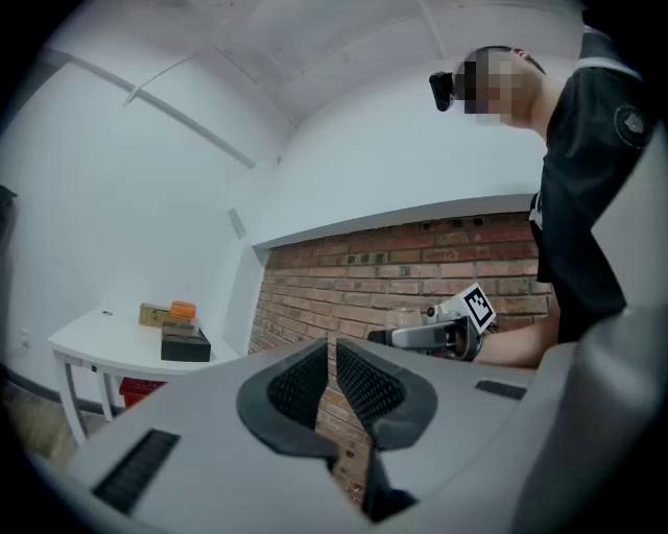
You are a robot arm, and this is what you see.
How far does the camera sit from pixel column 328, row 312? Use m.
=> ~0.683m
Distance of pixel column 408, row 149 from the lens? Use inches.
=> ~21.0in
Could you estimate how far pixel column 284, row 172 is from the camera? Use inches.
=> ~45.4in
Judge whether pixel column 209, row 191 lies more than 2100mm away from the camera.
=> no
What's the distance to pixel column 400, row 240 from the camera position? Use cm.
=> ~58.9cm
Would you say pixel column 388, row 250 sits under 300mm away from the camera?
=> no
